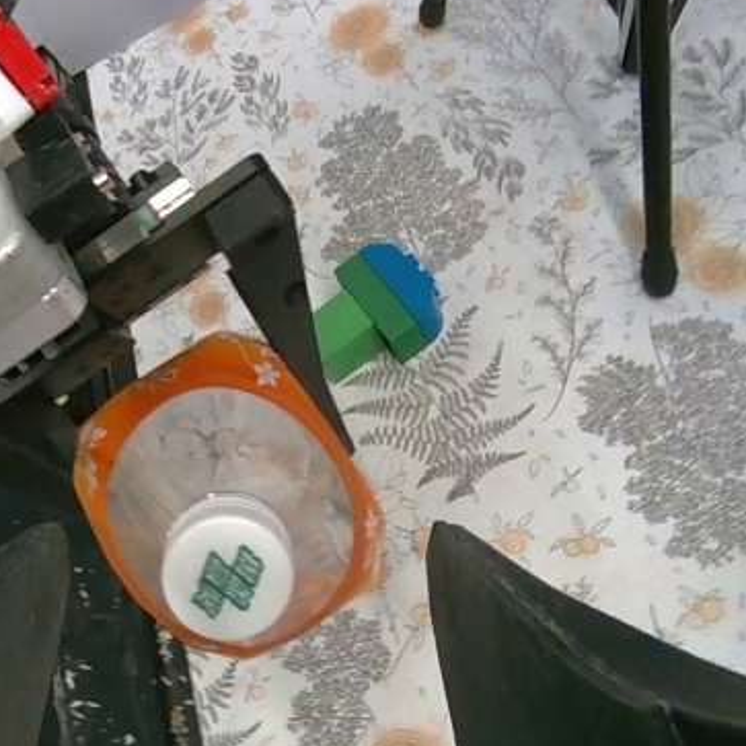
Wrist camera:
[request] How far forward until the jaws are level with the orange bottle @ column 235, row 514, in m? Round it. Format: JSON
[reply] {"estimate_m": 0.02}
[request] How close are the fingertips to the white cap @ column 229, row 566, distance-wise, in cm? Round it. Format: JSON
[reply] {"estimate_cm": 3}
